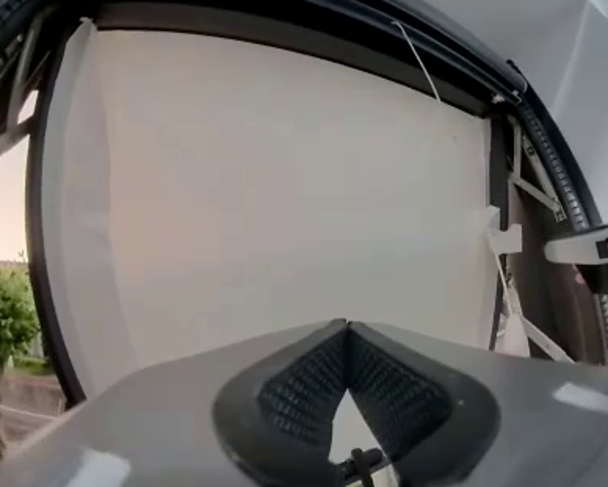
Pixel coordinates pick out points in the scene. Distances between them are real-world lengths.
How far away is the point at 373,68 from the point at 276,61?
16.3 centimetres

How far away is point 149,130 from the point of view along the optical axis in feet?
0.81

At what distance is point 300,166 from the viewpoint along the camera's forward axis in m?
0.31

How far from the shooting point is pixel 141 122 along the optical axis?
0.788 feet

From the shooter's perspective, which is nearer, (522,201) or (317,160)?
(317,160)

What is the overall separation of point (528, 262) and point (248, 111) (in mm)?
665

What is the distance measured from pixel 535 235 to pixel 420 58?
46.7cm

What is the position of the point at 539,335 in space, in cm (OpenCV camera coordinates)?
(51.8, 23.7, 37.2)

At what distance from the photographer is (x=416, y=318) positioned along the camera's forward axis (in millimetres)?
411

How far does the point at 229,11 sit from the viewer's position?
207 millimetres

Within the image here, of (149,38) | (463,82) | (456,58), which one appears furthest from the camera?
(463,82)

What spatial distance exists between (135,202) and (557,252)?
29.00 inches

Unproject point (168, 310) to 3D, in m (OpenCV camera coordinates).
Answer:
(-0.168, 0.085, 0.281)

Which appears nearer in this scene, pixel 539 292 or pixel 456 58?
pixel 456 58

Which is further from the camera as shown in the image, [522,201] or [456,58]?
[522,201]

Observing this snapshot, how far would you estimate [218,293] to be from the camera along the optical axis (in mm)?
299

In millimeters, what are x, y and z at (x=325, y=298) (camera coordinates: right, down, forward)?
(30, 81, 347)

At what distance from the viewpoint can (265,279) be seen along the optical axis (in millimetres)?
316

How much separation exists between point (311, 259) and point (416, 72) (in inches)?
14.33

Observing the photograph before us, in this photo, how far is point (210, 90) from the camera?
260 millimetres

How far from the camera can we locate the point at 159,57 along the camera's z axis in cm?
23.0

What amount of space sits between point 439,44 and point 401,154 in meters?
0.19

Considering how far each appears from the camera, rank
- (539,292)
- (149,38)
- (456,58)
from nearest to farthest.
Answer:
(149,38) → (456,58) → (539,292)
